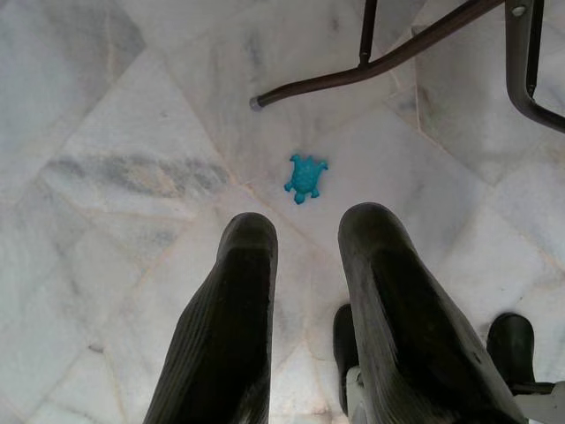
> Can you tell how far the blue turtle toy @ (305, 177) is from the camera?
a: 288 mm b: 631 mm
b
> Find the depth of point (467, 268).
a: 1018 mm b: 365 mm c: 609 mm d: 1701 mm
c
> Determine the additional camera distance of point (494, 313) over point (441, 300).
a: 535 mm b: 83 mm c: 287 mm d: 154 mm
a
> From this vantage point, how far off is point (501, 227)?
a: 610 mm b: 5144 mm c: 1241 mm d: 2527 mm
a
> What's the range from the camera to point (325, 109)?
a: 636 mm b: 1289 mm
a
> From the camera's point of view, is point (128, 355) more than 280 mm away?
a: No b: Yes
b
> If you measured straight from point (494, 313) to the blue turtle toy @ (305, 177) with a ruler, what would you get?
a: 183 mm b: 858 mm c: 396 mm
c
